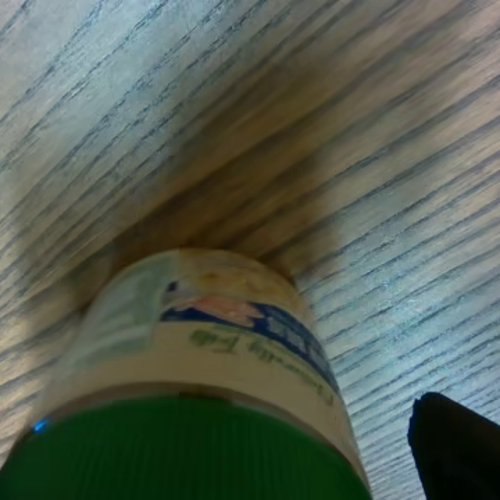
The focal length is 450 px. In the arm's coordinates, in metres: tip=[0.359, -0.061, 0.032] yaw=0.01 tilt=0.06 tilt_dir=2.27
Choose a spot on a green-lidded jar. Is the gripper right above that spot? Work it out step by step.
Green-lidded jar: at (190, 411)
Going straight down, the gripper lands at: (202, 317)
Gap right in the image ≈ 0.000 m
Gap up in the image ≈ 0.020 m, after correcting for the viewing angle (in raw pixels, the point is below the landing spot)
Image right, in the arm's axes = (cos(yaw), sin(yaw)) = (cos(0.01), sin(0.01)) = (1.000, 0.010)
Image up, in the arm's axes = (-sin(yaw), cos(yaw)) = (-0.010, 1.000)
Move = gap right × image right + gap up × image up = 0.000 × (1.000, 0.010) + 0.020 × (-0.010, 1.000) = (0.000, 0.020) m
New position = tip + move = (0.359, -0.061) + (0.000, 0.020) = (0.359, -0.041) m
Distance to move = √(0.000² + 0.020²) = 0.02000 m
Lined up (within 0.02 m)? 0.02000 ≥ 0.02, so no
